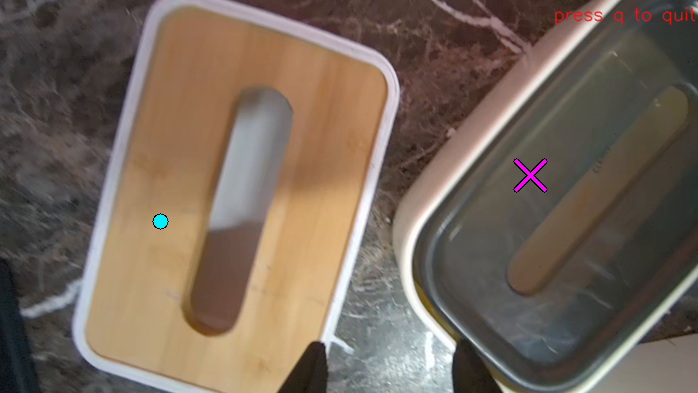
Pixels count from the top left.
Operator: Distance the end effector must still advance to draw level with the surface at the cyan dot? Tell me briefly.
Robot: Approximately 7.0 cm.
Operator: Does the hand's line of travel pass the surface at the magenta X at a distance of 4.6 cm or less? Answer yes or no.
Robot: no
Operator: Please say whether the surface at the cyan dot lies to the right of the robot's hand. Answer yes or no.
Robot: no
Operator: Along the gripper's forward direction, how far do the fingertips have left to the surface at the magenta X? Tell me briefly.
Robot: The surface at the magenta X is 7.1 cm ahead.
